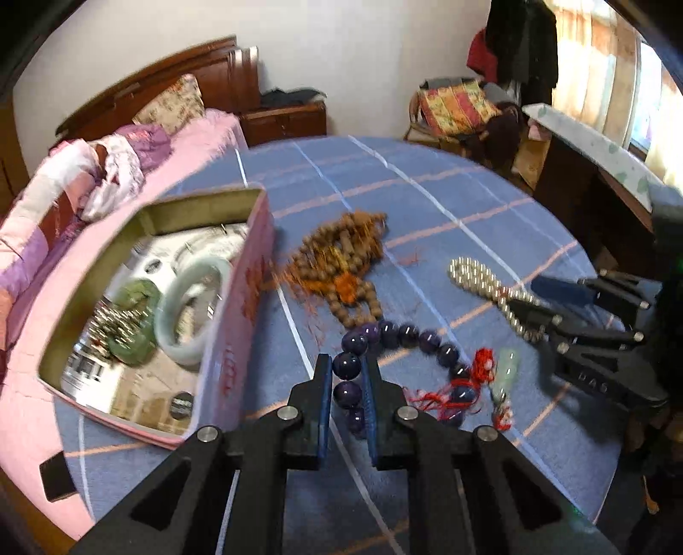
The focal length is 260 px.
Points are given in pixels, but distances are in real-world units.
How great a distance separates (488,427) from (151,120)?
185.4cm

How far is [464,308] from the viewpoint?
174 mm

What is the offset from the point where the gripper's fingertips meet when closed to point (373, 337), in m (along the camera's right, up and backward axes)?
(0.017, 0.010, -0.019)

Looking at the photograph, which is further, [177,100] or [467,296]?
[177,100]

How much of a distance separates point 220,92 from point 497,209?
5.730 ft

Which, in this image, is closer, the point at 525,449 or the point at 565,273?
the point at 525,449

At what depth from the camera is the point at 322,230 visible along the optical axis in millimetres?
184

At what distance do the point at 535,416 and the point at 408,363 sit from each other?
92 millimetres

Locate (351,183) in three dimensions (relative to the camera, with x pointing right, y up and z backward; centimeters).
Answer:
(0.8, 12.8, -28.3)

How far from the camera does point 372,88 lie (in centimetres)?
152.7

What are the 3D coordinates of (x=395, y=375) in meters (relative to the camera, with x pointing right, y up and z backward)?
(0.029, -0.046, -0.144)

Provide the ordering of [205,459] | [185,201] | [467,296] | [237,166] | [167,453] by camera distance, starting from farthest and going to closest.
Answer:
[237,166] → [185,201] → [467,296] → [167,453] → [205,459]

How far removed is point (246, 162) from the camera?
32.2 cm

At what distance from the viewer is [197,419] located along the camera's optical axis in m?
0.08

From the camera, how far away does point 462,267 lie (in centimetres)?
19.1

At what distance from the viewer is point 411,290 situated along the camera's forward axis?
0.606 ft

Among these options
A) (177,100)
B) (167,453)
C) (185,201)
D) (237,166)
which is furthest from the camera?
(177,100)

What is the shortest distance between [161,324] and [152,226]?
0.14m

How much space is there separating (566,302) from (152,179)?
114.1cm

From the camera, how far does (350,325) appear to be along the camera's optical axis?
0.16 m

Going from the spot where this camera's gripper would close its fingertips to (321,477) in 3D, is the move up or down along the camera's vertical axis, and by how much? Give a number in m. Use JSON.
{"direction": "down", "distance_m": 0.055}

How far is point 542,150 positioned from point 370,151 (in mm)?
2027

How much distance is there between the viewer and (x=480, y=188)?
11.21 inches

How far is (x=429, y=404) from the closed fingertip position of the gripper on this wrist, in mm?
53

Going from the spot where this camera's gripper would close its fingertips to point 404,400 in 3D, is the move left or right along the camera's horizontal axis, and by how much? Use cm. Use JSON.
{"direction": "right", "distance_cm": 2.2}

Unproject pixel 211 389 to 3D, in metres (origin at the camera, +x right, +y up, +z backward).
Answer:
(-0.057, -0.040, -0.097)

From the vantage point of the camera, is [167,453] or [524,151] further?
[524,151]
